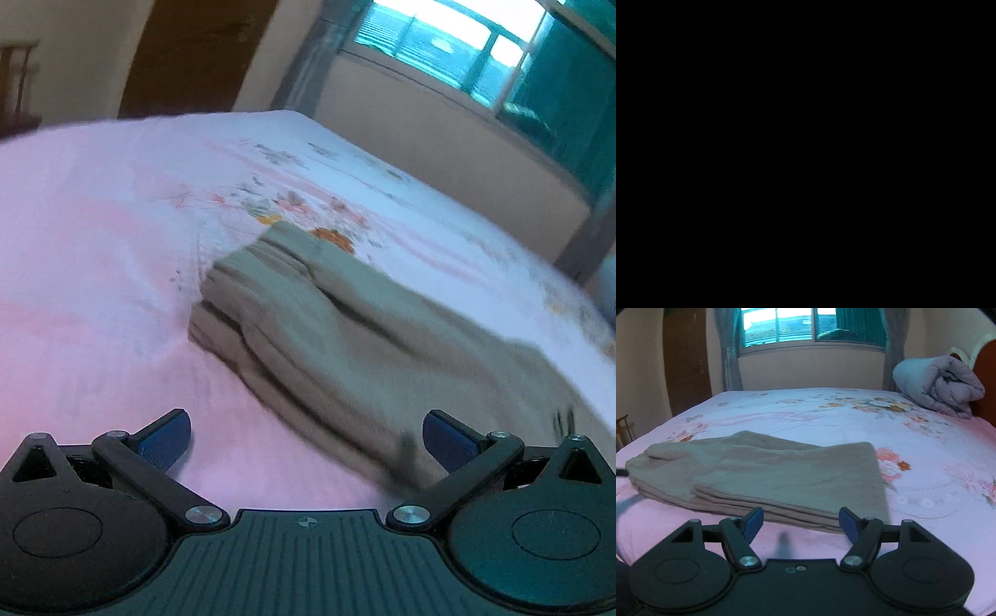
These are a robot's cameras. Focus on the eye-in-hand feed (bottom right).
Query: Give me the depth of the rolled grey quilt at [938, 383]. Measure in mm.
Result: Looks like 612 millimeters.
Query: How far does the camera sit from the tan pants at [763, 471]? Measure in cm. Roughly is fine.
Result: Looks like 27 centimeters.
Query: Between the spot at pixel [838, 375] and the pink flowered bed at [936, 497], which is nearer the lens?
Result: The pink flowered bed at [936, 497] is closer.
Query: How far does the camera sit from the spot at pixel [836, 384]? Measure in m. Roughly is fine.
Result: I'd estimate 1.57 meters.
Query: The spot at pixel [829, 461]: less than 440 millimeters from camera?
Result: yep
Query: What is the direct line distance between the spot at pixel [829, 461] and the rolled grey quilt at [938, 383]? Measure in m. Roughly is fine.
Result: Roughly 0.83 meters in a straight line.
